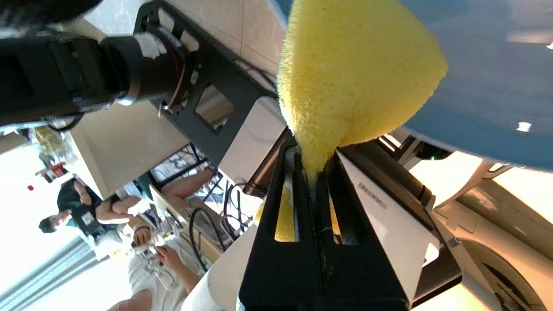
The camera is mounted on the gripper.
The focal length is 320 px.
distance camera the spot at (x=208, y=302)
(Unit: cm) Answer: 19.7 cm
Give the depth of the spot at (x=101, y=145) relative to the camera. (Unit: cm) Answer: 166.9 cm
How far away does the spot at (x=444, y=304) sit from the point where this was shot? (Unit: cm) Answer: 36.6 cm
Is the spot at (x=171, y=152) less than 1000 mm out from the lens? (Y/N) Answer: N
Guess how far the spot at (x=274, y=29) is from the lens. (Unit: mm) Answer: 1383 mm
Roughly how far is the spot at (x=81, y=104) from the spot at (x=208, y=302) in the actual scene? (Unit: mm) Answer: 272 mm
